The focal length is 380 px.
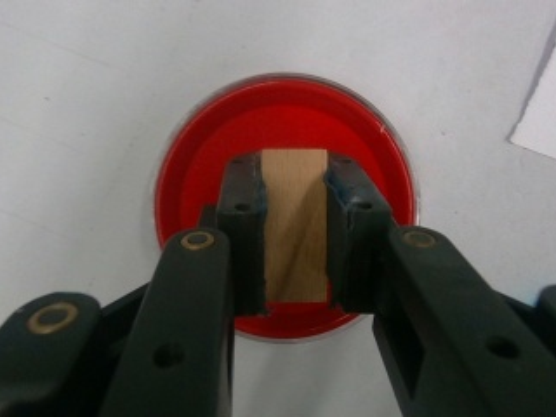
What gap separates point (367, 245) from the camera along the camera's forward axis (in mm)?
78

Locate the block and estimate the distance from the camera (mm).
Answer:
(297, 225), 94 mm

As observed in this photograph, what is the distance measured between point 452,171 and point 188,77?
9.2 centimetres

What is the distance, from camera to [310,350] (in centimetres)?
12.8

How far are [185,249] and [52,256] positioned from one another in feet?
0.28

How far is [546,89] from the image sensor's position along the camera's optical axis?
0.394 ft

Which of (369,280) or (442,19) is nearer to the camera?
(369,280)

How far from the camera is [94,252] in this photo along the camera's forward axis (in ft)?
0.42

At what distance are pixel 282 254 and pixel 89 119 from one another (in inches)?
3.27

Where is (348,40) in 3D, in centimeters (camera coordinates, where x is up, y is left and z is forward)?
(5.4, -2.3, 12.2)

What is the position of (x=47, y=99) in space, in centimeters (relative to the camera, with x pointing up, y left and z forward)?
(3.7, 7.8, 12.6)

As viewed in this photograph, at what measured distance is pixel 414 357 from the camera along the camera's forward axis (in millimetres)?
69

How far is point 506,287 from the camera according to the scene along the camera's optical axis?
12.5 cm

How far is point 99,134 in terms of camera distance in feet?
0.41

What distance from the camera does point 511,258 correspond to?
12.4 centimetres

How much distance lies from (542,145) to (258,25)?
0.325 feet

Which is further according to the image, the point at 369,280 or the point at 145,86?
the point at 145,86
